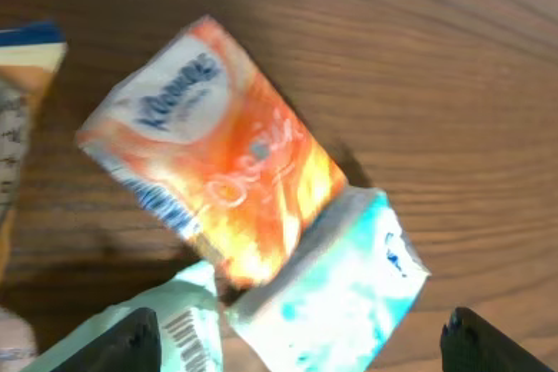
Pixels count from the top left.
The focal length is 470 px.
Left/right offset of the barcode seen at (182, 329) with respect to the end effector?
Left by 34 millimetres
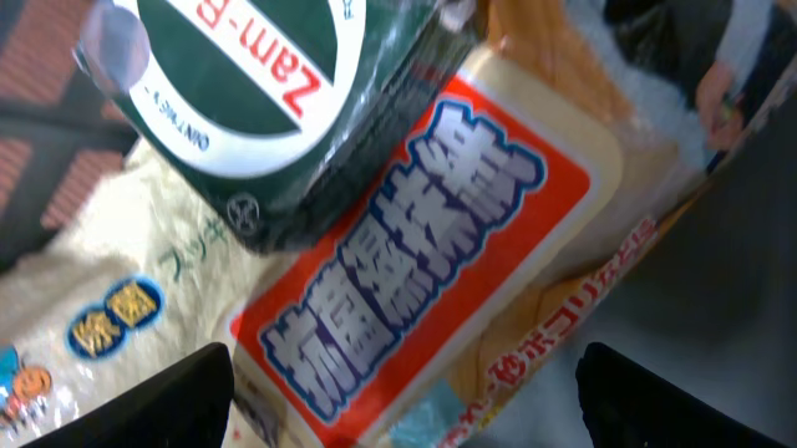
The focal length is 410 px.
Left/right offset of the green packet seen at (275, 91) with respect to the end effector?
Left by 23 millimetres
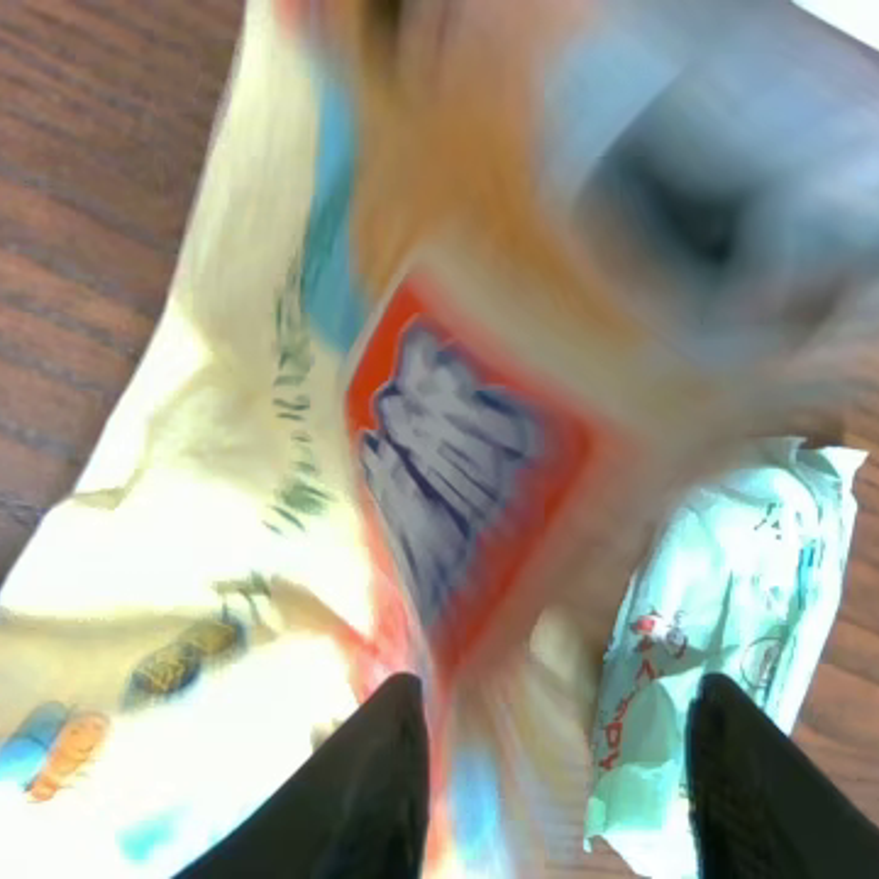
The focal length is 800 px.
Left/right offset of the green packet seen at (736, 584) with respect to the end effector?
Right by 44 millimetres
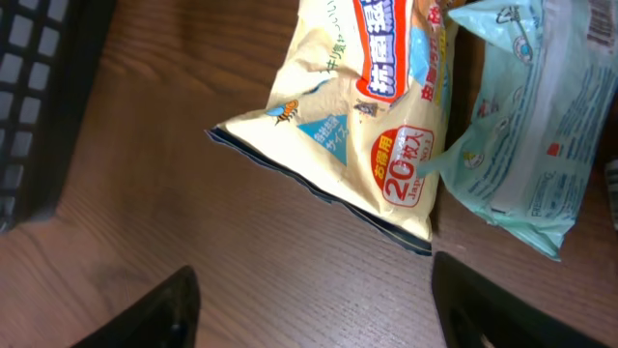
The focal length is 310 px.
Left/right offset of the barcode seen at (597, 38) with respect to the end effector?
Right by 119 millimetres
